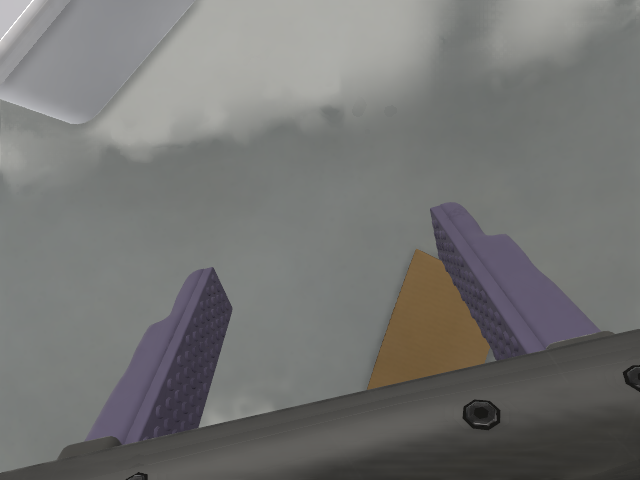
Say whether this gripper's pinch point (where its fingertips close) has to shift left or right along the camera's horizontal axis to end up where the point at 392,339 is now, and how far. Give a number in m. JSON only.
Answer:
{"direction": "right", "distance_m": 0.041}

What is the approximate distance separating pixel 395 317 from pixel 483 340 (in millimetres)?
51

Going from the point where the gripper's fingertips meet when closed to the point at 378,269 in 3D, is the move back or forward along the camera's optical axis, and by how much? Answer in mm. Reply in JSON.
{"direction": "forward", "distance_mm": 97}

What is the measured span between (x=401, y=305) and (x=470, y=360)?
50mm

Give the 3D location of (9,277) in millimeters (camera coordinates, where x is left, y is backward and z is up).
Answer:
(205, -277, -25)

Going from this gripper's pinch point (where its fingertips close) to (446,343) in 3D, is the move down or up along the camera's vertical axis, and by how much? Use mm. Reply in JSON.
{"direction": "down", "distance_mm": 52}

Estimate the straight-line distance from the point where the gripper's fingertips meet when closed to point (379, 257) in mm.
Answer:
102

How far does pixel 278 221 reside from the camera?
0.839 ft

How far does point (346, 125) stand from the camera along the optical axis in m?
0.250

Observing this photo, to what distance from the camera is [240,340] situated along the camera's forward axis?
25.9 cm

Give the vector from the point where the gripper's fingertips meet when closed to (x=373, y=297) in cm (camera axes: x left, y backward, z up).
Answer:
(-3.0, -9.7, -2.7)

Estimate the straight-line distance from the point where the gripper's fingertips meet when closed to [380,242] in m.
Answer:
0.102

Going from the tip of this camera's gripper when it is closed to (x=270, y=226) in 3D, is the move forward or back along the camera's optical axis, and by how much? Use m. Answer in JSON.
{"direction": "forward", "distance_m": 0.104}

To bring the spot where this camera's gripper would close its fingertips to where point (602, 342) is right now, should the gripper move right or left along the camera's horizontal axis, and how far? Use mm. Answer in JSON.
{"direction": "right", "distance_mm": 38}

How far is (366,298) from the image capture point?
9.85 inches

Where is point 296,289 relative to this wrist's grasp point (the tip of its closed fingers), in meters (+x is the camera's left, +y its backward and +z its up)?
(0.016, -0.102, -0.023)

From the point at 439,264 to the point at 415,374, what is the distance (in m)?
0.066

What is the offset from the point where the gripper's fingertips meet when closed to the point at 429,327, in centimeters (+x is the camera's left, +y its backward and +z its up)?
(-6.2, -9.1, -4.3)

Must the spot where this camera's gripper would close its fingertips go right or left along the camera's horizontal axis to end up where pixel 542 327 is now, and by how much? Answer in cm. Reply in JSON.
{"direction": "right", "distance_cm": 4.1}

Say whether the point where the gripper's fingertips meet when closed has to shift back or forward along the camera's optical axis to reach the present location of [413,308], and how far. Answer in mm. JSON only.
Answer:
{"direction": "forward", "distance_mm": 92}
